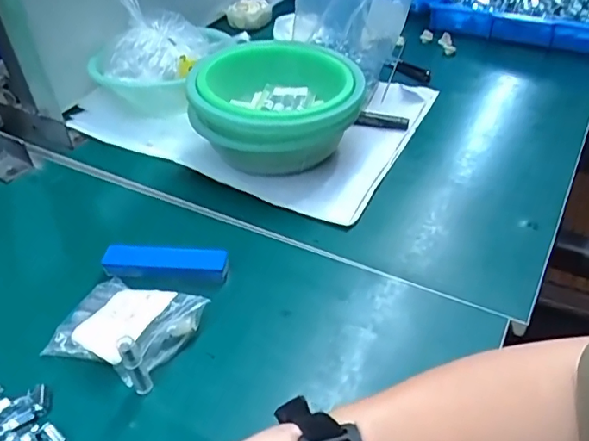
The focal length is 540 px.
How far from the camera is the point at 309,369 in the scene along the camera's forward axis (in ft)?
1.357

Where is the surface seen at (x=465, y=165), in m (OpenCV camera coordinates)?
(0.191, -0.061, 0.602)

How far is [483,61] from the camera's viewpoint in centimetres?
72.9

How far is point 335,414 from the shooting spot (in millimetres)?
315

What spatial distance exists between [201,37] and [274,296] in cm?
41.3

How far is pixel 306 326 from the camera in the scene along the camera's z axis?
441 millimetres

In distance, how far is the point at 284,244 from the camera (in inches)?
20.30

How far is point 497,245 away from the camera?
0.508 meters

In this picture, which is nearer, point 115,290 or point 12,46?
point 115,290

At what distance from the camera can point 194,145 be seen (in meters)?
0.629

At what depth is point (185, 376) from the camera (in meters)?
0.412

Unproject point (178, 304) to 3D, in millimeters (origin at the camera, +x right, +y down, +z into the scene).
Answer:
(-95, 69, 442)

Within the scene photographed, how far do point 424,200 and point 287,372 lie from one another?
245mm

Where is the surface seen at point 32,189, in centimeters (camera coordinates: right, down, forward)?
(-29.1, -3.5, 59.9)

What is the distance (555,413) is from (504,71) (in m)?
0.560

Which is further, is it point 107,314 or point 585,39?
point 585,39

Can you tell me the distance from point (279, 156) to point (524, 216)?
9.96 inches

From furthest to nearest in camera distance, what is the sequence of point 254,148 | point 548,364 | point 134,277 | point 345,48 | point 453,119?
1. point 345,48
2. point 453,119
3. point 254,148
4. point 134,277
5. point 548,364

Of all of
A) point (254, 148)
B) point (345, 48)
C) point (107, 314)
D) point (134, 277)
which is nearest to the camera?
point (107, 314)

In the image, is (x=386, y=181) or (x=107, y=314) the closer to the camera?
(x=107, y=314)

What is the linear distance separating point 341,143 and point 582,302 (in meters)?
0.476

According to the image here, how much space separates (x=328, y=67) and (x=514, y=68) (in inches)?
11.61

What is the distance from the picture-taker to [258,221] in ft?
1.764
